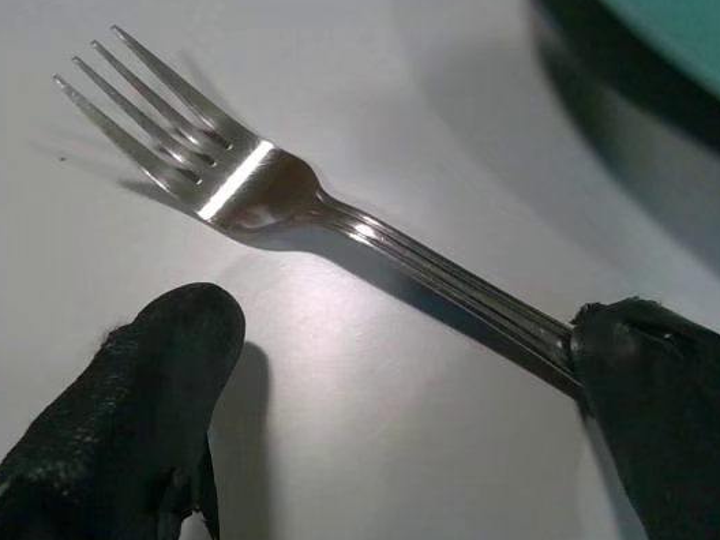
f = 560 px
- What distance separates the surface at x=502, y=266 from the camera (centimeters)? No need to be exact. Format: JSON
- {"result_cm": 11}
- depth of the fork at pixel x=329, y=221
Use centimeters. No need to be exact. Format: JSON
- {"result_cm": 11}
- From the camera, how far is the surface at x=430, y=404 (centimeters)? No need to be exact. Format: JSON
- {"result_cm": 11}
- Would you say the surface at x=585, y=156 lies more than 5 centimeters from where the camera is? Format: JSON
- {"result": true}
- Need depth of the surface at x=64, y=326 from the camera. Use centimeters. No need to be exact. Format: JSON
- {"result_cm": 11}
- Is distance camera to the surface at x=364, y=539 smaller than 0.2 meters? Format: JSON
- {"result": true}
